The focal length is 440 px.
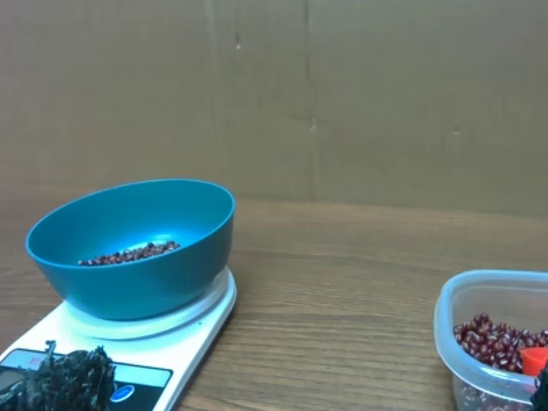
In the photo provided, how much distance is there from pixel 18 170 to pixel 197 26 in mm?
454

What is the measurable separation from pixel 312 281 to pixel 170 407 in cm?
19.4

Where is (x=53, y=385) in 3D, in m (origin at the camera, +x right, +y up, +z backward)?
(-0.038, -0.031, -0.080)

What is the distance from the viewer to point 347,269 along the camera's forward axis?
0.48 meters

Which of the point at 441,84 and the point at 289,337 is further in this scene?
the point at 441,84

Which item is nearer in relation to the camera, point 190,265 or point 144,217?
point 190,265

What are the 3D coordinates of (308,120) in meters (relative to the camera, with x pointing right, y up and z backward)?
(0.049, 0.117, -0.608)

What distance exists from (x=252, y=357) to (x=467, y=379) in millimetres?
183

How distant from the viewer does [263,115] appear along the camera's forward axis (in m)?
0.63

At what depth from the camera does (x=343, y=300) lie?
0.42 meters

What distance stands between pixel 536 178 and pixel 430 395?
35.7 centimetres

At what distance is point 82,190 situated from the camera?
771 mm

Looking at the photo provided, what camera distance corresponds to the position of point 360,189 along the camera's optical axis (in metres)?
0.62

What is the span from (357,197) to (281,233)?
0.14 m

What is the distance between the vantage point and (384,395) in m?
0.32

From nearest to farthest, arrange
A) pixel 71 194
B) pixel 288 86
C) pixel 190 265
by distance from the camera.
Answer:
pixel 190 265 < pixel 288 86 < pixel 71 194

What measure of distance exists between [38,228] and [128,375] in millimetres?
149

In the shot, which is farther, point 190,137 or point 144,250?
point 190,137

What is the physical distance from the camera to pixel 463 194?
1.876 feet

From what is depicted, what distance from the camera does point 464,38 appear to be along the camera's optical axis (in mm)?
497

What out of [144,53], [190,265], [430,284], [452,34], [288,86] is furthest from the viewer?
[144,53]

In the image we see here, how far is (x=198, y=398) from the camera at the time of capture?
334 mm

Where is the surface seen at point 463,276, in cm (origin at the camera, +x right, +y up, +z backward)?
(14.2, -5.3, -31.5)
